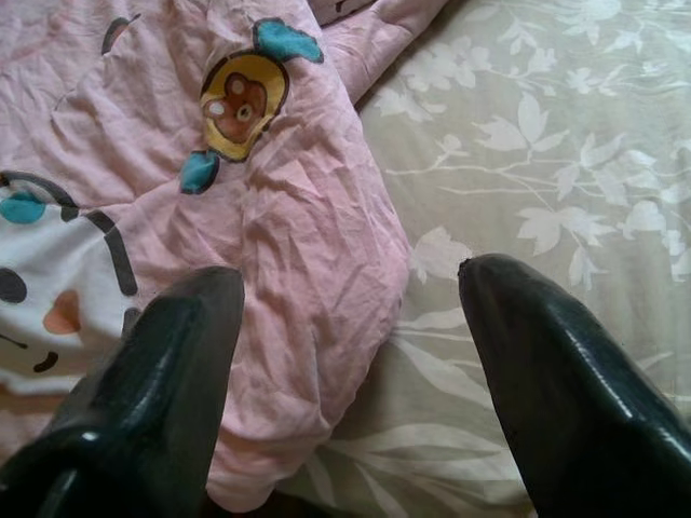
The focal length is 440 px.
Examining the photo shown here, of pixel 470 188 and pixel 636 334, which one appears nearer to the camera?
pixel 636 334

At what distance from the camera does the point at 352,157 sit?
259 millimetres

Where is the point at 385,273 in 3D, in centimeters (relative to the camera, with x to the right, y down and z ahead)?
(2.5, 1.0, 24.7)

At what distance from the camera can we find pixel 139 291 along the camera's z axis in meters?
0.275

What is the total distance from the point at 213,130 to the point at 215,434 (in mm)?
256

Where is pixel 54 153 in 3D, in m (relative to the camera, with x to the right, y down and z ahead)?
(-0.211, -0.075, 0.314)

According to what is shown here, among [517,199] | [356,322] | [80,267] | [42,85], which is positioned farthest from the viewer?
[42,85]

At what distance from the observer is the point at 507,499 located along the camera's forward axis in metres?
0.259

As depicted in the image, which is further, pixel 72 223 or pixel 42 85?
pixel 42 85

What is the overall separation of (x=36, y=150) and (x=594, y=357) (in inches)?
14.75

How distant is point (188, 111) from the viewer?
319 millimetres

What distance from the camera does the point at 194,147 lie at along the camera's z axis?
0.309 m

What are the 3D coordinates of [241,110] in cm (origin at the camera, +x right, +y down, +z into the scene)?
(-6.8, -9.7, 28.7)

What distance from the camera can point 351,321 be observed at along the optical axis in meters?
0.230

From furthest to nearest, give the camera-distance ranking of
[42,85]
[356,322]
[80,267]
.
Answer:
[42,85] → [80,267] → [356,322]

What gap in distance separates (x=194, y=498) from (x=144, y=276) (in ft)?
0.772

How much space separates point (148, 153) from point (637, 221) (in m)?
0.370

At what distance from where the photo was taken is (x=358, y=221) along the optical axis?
0.247 metres

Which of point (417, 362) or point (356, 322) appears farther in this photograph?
point (417, 362)

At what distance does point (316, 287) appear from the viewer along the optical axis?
22.8cm

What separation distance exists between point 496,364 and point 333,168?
0.604 ft

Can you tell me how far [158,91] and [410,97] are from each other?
213 mm

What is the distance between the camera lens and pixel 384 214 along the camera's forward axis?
10.51 inches
